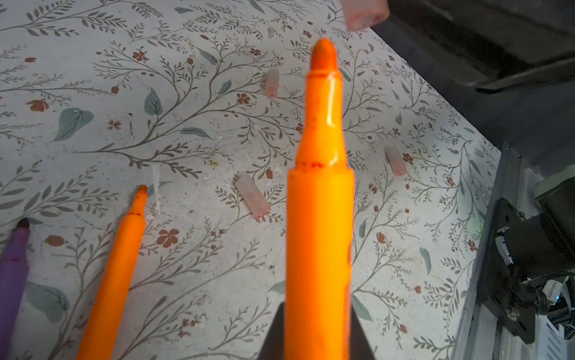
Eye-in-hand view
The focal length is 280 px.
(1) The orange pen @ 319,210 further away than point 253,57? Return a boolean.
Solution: false
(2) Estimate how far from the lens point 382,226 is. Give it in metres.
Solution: 0.298 m
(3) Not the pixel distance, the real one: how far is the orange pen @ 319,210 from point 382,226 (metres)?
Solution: 0.263 m
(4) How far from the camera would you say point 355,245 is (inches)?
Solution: 10.7 in
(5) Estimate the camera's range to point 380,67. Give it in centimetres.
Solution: 48.8 cm
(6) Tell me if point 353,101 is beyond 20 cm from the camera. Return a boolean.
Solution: true
